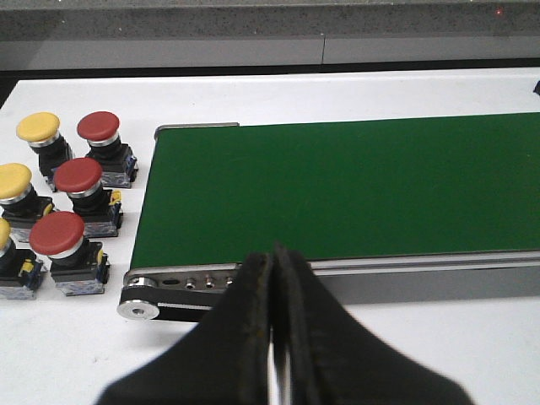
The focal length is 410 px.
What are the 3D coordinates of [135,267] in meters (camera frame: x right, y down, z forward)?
(-0.095, 0.059, 0.291)

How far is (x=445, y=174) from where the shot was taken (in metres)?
0.346

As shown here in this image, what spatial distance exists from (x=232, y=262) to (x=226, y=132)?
5.57 inches

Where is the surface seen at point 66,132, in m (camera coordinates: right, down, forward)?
(-0.242, -0.061, 0.494)

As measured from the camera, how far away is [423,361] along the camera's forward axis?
1.028ft

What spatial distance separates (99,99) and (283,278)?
0.507 m

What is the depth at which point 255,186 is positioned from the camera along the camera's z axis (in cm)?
34.2

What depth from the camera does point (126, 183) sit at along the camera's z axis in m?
0.427

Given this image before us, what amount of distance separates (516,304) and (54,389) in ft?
1.195

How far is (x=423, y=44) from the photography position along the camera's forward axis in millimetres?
551

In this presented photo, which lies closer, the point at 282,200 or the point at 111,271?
the point at 282,200

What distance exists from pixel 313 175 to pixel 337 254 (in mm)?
78

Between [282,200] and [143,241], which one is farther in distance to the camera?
[282,200]

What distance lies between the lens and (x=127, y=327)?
33.4 cm

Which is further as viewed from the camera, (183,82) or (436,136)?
(183,82)

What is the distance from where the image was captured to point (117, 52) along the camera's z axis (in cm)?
55.0

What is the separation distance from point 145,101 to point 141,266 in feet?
0.983

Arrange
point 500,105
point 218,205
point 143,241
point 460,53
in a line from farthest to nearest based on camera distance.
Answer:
point 460,53
point 500,105
point 218,205
point 143,241

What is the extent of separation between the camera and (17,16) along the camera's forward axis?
0.504 m

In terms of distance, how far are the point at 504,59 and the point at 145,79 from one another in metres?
0.494

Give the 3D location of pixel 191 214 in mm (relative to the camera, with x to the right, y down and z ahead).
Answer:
(-62, 24, 322)

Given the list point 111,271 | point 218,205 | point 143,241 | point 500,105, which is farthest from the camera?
point 500,105

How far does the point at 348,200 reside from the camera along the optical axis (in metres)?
0.329
